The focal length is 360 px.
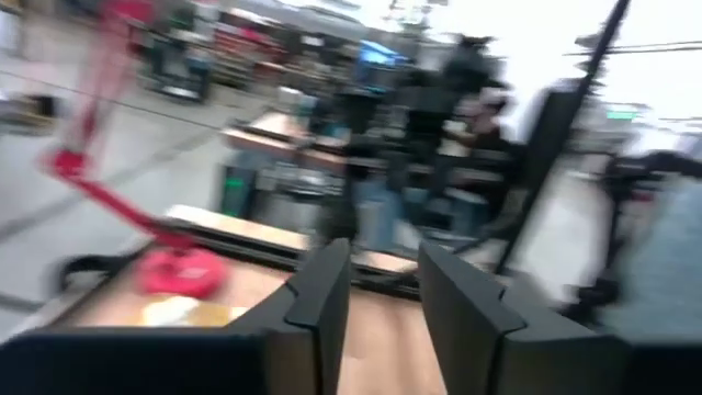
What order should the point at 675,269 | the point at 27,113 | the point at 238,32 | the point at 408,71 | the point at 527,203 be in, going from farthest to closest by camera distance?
1. the point at 238,32
2. the point at 27,113
3. the point at 675,269
4. the point at 527,203
5. the point at 408,71

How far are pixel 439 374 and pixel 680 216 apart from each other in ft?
6.666

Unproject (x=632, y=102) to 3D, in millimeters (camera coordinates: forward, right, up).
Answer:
(3795, 3014, 1057)

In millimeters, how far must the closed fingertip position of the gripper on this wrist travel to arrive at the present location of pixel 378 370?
542

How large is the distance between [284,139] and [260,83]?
3968mm

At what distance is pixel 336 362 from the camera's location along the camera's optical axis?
0.272 feet

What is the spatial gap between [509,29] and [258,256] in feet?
12.996

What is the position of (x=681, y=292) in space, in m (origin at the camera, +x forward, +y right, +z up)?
(1.815, 1.695, -0.474)

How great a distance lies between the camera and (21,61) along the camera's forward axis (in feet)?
13.891

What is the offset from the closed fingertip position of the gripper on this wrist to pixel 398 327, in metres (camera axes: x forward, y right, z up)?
(0.588, 0.079, -0.230)

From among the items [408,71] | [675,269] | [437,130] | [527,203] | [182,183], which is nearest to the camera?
[437,130]

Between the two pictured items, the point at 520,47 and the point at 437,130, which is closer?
the point at 437,130

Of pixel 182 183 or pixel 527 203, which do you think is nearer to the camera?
pixel 527 203

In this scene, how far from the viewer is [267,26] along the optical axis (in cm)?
512.6

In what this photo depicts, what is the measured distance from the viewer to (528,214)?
2.339 feet

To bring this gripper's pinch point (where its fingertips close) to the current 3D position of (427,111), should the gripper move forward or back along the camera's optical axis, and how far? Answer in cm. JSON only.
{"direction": "forward", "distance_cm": 32.9}

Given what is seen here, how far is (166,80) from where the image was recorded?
5.368 metres

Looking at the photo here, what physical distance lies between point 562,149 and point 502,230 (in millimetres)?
193

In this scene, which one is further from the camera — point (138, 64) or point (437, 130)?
point (138, 64)

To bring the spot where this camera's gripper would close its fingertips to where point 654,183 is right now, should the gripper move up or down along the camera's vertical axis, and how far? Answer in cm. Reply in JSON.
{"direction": "up", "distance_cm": 5.2}

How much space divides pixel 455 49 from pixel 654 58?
464.0 centimetres

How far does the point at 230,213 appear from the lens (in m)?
1.904

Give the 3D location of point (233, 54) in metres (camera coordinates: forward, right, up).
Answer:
(5.302, -1.801, 2.191)

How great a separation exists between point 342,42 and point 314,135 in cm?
366.4

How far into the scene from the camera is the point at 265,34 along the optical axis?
518.0cm

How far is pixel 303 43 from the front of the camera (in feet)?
16.838

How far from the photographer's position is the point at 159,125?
4.290m
